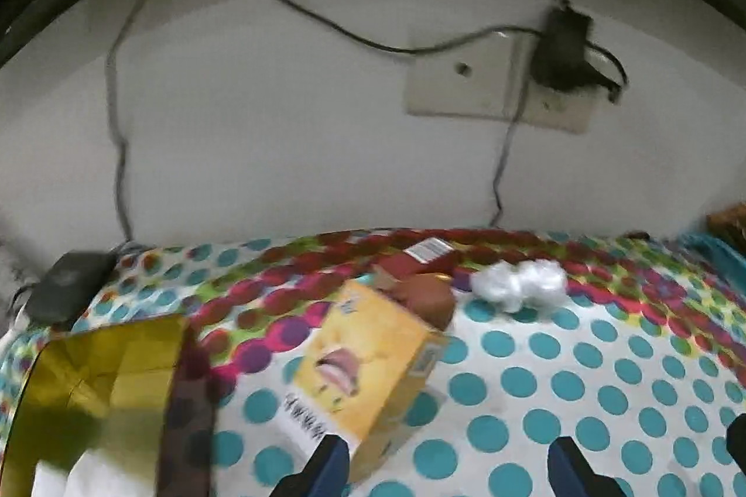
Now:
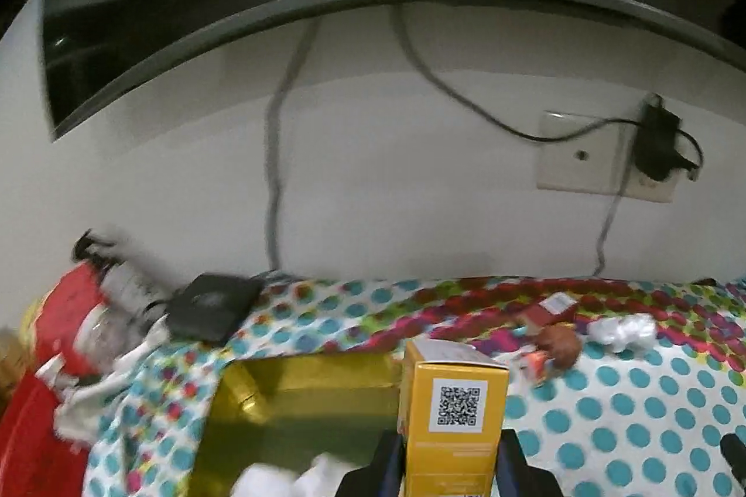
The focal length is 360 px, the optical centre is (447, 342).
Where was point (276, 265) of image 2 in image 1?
[129, 235]
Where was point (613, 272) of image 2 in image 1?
[515, 221]
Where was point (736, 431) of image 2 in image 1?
[686, 414]
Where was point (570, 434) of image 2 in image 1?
[435, 427]
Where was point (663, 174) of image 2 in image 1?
[571, 85]
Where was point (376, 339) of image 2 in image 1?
[208, 308]
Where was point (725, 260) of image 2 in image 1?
[659, 208]
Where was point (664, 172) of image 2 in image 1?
[572, 83]
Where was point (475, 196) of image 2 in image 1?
[330, 129]
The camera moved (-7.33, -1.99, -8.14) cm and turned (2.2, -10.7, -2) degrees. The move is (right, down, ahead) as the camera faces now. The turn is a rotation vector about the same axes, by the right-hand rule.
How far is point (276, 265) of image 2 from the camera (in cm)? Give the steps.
Match in image 1: (129, 235)
Lens distortion: too large to triangulate
Depth by eye ≈ 41.0 cm
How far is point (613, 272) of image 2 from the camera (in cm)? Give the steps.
Match in image 1: (515, 221)
Lens distortion: too large to triangulate
Depth by eye ≈ 42.7 cm
